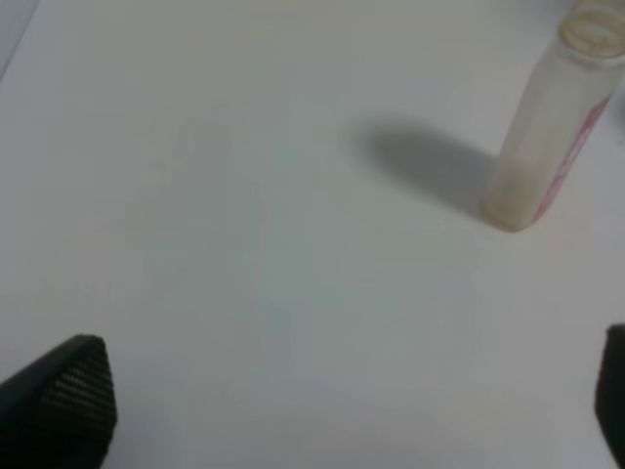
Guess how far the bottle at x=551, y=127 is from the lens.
14.0in
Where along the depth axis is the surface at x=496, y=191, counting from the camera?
16.5in
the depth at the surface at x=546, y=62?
13.2in
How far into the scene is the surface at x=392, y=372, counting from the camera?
14.1in
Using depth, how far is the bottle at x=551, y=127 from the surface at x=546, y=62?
1.6in
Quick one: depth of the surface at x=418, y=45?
22.0in
